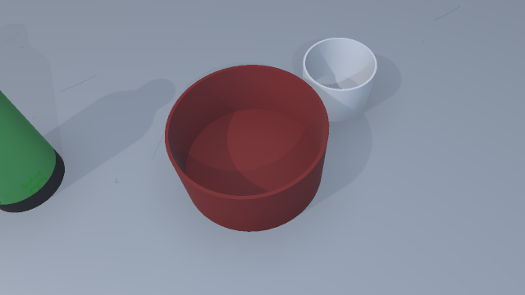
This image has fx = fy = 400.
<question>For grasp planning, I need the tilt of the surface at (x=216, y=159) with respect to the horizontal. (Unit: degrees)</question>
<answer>0</answer>
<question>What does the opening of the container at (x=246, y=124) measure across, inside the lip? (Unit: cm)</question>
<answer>10.5</answer>
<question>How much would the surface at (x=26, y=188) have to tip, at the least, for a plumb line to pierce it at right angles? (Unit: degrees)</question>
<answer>90</answer>
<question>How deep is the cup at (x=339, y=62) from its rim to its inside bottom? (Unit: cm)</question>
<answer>4.0</answer>
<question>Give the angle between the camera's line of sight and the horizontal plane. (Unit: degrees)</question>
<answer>57</answer>
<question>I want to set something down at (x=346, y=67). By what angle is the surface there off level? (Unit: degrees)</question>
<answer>85</answer>
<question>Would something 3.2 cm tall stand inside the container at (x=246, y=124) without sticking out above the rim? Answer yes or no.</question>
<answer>Yes.</answer>
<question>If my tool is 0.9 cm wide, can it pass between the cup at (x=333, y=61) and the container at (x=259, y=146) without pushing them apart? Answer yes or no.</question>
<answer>Yes.</answer>
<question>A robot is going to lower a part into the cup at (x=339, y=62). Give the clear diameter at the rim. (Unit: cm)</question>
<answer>5.4</answer>
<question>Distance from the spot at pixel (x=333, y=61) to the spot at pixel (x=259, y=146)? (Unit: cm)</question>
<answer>10.2</answer>
